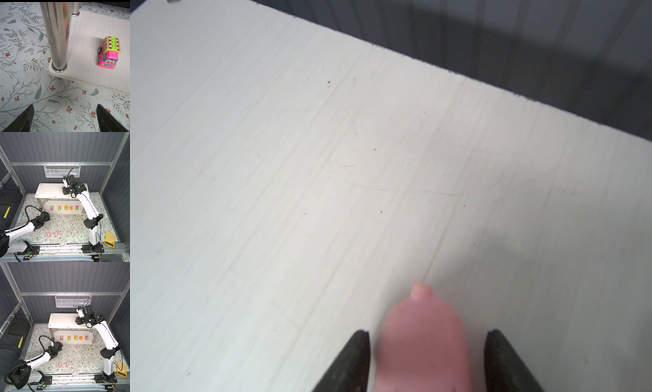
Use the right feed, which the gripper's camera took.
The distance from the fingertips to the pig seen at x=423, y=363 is 1.9 centimeters.
